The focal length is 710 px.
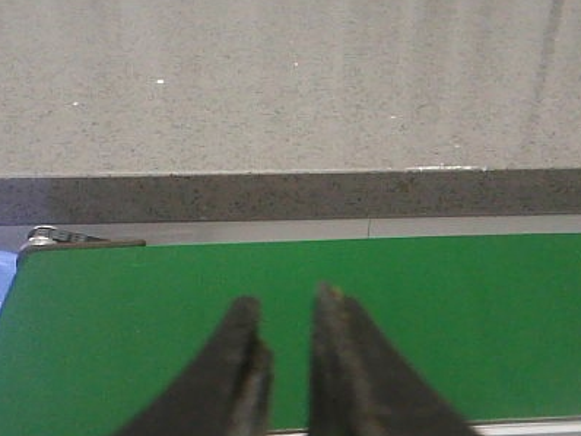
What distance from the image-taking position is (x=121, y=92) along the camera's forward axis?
1.963ft

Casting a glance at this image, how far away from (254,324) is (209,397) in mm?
26

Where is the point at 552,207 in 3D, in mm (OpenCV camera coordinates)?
(190, -8, 519)

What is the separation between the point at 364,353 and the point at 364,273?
346 mm

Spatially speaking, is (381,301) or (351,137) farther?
(351,137)

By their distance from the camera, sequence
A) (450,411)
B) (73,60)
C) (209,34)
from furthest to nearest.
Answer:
(209,34) → (73,60) → (450,411)

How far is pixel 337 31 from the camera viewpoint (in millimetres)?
728

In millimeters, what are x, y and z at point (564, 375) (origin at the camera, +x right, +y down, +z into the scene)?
(142, 81, 376)

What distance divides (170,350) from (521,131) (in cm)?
31.8

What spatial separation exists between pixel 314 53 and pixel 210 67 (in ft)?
0.338

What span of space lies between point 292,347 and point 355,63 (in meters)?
0.345

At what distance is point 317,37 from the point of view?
28.17 inches

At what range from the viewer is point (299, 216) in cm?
51.5

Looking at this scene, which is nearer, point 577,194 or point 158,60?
point 577,194

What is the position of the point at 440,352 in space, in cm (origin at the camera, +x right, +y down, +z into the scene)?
(8.1, 7.2, 38.9)

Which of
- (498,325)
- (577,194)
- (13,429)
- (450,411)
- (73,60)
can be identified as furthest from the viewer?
(73,60)

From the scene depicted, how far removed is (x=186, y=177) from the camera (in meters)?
0.492

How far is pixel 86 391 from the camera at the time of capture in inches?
14.46

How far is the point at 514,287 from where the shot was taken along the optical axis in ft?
1.413

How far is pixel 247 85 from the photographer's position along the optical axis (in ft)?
2.018

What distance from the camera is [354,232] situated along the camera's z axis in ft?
1.713

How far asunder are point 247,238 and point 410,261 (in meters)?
0.129

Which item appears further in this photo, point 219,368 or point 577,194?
point 577,194
